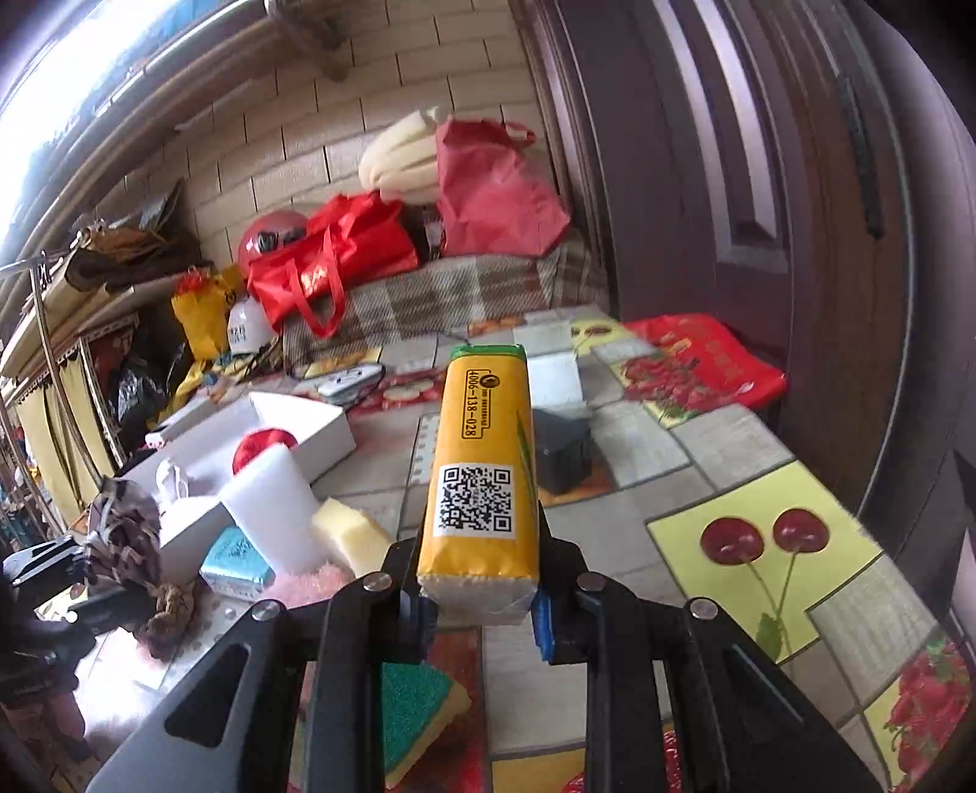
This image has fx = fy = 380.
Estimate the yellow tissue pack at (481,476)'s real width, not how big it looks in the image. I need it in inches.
0.9 inches

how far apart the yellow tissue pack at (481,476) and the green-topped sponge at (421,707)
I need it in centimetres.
10.5 centimetres

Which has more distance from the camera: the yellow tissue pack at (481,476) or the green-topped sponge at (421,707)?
the green-topped sponge

